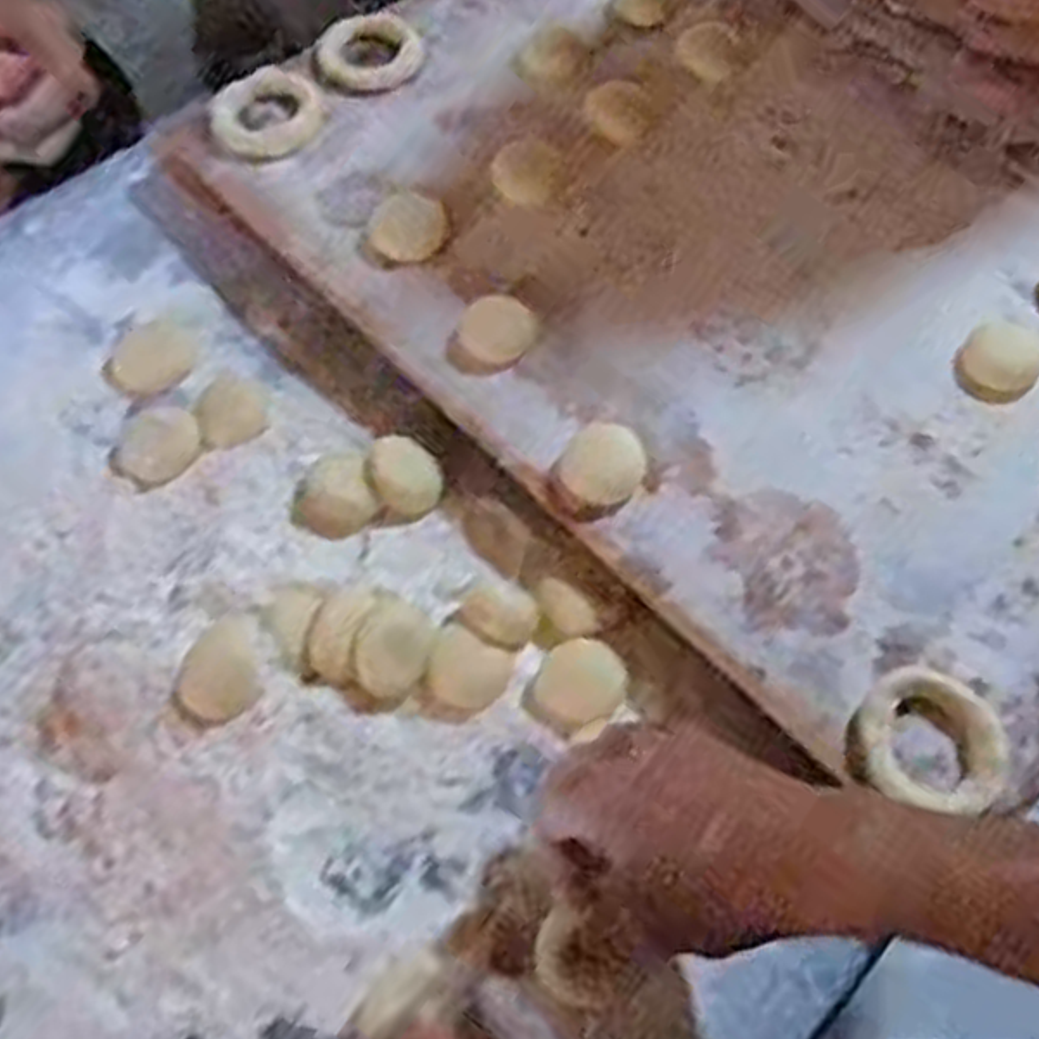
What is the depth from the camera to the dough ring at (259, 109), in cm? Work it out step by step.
Opposite edges: (206, 114), (325, 114)
True span across the line of sight ~ 7.3 cm
Span in the image = 325 - 206 = 119 px
Focal length ~ 1190 px
Depth = focal length * true span / span in the image = 1190 * 7.3 / 119 = 73.0 cm
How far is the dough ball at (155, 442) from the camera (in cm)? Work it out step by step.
Opposite edges: (111, 453), (201, 453)
True span across the line of sight ~ 4.8 cm
Span in the image = 201 - 111 = 90 px
Depth = focal length * true span / span in the image = 1190 * 4.8 / 90 = 63.5 cm
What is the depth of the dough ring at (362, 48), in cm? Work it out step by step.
Opposite edges: (313, 54), (425, 54)
True span across the line of sight ~ 7.3 cm
Span in the image = 425 - 313 = 112 px
Depth = focal length * true span / span in the image = 1190 * 7.3 / 112 = 77.6 cm
